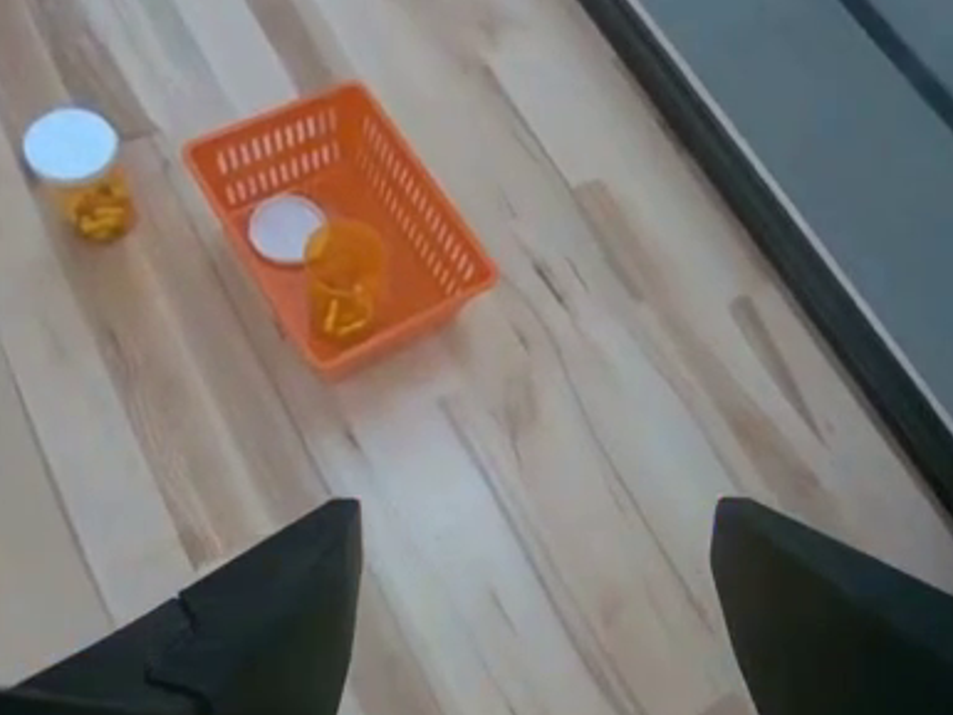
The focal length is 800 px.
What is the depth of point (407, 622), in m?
0.41
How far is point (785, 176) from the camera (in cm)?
167.4
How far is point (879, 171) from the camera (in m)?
1.72
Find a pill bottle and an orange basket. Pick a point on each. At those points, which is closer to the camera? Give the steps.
Pill bottle: pixel (73, 139), depth: about 41.0 cm
Orange basket: pixel (325, 152), depth: about 48.9 cm
Depths: 41.0 < 48.9
Answer: pill bottle
